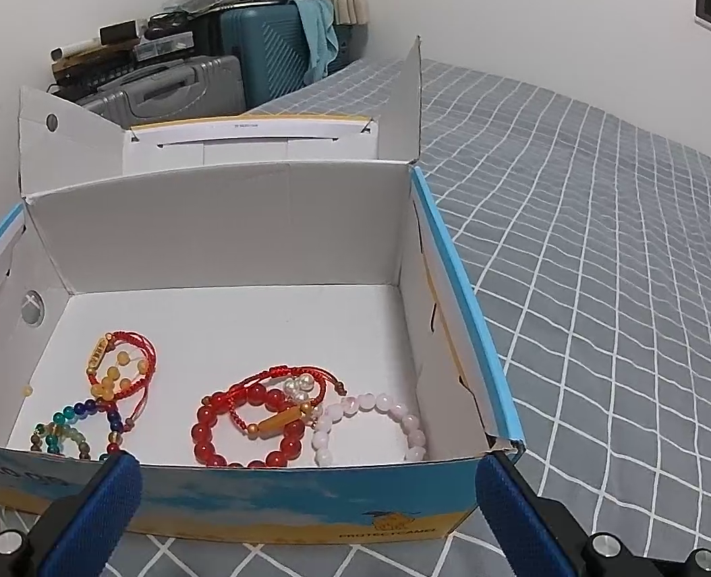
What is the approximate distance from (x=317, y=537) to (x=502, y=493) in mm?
138

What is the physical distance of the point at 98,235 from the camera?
308 millimetres

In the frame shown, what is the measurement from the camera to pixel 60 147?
0.33 meters

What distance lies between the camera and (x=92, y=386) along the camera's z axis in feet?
0.87

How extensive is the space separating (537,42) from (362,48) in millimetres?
555

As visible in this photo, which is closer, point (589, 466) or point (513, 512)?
point (513, 512)

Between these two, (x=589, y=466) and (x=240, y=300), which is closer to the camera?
(x=589, y=466)

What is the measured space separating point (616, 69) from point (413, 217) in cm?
102.4

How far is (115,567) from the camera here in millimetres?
178

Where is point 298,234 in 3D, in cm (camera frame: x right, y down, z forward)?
(-4.5, -4.4, 33.2)

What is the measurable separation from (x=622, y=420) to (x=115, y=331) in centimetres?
42.2

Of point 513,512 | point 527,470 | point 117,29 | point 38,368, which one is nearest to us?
point 513,512

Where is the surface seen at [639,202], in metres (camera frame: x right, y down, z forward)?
(0.520, -0.173, 0.623)

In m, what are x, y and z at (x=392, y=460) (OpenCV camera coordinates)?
(0.025, 0.107, 0.245)

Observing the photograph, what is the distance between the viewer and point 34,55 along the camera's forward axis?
0.60 meters

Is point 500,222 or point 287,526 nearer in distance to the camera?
point 287,526

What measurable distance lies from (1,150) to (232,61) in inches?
21.78

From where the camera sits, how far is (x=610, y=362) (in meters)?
0.32

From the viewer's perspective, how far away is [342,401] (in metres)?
0.27

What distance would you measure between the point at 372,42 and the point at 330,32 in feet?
0.70

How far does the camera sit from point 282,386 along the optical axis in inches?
11.10

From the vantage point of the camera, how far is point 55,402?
25.8 cm

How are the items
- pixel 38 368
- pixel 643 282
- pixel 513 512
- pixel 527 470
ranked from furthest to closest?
pixel 643 282
pixel 38 368
pixel 527 470
pixel 513 512
